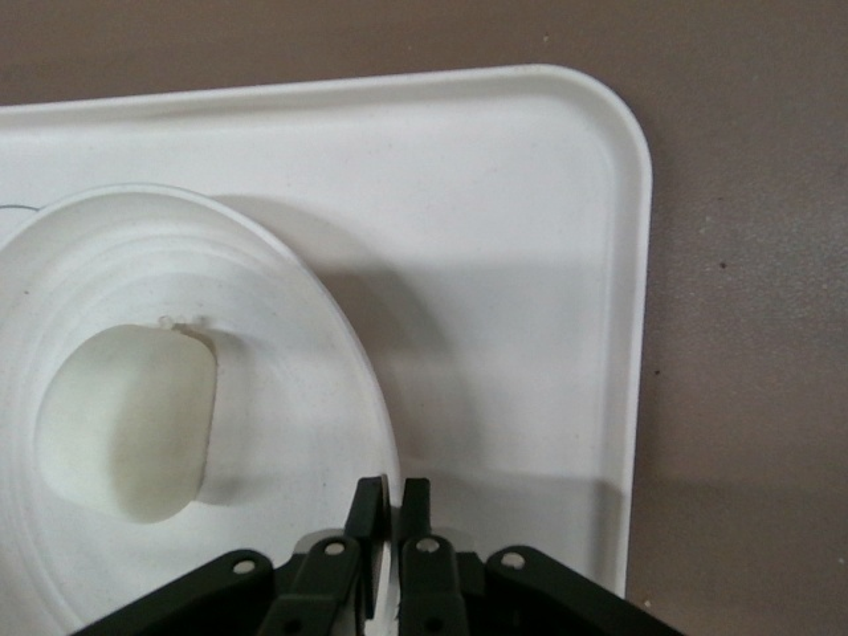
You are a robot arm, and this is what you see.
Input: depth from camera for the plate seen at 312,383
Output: From the viewpoint of this photo, the plate seen at 312,383 is 17.9 cm away.
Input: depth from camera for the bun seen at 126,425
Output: From the viewpoint of this photo, the bun seen at 126,425 is 15.5 cm away.
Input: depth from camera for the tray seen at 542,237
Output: From the viewpoint of this photo, the tray seen at 542,237 is 15.9 cm away.
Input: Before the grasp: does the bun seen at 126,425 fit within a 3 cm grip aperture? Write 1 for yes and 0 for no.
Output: 0
